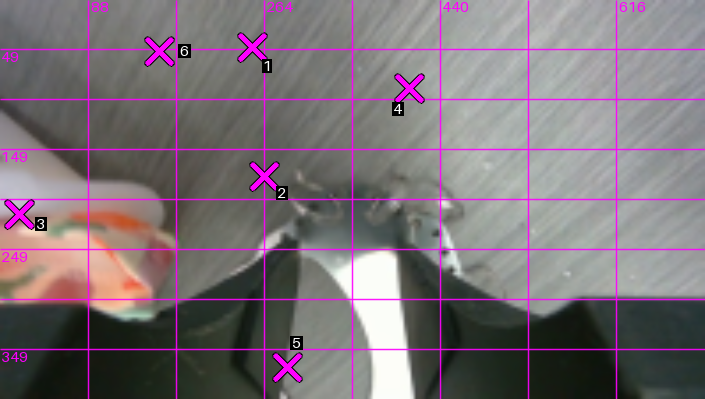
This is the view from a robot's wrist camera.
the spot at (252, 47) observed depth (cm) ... 13.3
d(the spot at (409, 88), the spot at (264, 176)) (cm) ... 6.8
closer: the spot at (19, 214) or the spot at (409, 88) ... spot at (19, 214)
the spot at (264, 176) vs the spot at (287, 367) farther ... spot at (287, 367)
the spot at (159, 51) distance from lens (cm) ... 13.5
